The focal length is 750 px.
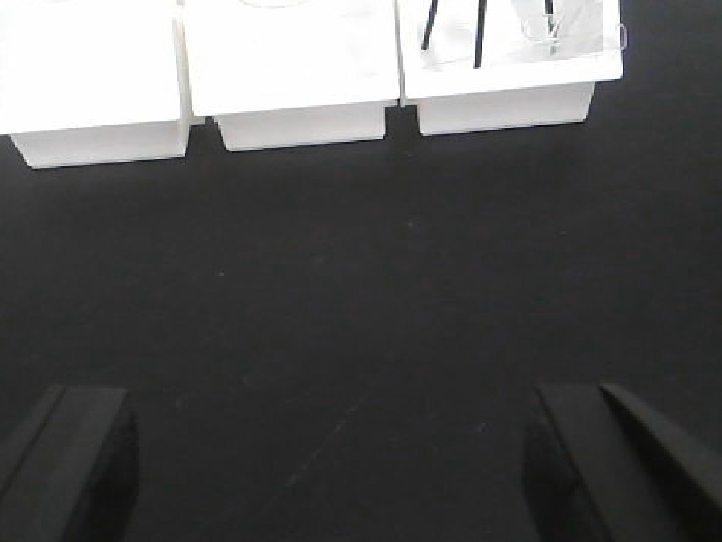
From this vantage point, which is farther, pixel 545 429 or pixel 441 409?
pixel 441 409

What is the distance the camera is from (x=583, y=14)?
1.843ft

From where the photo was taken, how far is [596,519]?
87 millimetres

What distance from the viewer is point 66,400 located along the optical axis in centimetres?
10.7

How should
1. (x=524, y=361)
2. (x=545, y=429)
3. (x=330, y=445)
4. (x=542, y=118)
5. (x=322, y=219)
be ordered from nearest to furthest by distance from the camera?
1. (x=545, y=429)
2. (x=330, y=445)
3. (x=524, y=361)
4. (x=322, y=219)
5. (x=542, y=118)

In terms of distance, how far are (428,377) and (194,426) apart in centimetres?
13.7

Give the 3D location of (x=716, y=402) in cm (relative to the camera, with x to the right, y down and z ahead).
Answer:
(19.0, 7.0, 42.1)

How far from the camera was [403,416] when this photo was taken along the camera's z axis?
0.43 metres

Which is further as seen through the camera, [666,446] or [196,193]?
[196,193]

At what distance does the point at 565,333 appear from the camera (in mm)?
459

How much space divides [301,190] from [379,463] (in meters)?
0.23

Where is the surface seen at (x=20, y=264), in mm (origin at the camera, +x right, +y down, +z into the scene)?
(-242, -4, 538)

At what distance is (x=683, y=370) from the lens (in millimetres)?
436

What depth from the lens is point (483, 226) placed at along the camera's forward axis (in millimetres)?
526

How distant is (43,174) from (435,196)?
0.32 m

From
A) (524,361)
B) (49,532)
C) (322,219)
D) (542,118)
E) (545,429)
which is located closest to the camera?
(49,532)

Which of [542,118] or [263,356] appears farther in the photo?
[542,118]

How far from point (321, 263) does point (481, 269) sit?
0.349 ft

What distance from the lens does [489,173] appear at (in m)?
0.56

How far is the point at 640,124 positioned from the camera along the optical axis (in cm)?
58.6

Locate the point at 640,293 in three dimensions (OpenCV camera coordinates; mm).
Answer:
(171, 14, 475)

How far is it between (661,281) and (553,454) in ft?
1.36

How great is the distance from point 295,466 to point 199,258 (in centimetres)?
17.8
